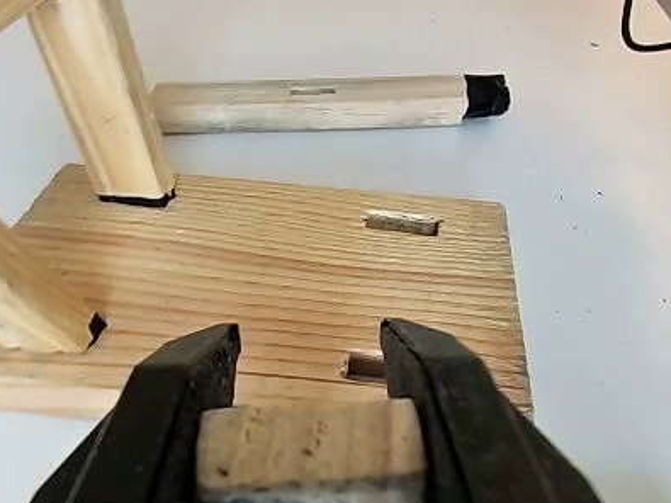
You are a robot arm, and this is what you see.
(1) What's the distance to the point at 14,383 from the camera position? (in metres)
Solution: 0.174 m.
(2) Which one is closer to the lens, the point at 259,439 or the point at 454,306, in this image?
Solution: The point at 259,439.
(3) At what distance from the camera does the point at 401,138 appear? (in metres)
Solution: 0.333 m.
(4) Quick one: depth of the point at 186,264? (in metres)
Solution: 0.217 m.
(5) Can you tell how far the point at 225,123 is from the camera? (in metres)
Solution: 0.325 m.
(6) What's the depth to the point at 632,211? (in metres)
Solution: 0.296 m.
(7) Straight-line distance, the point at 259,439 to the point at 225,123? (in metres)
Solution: 0.284 m.
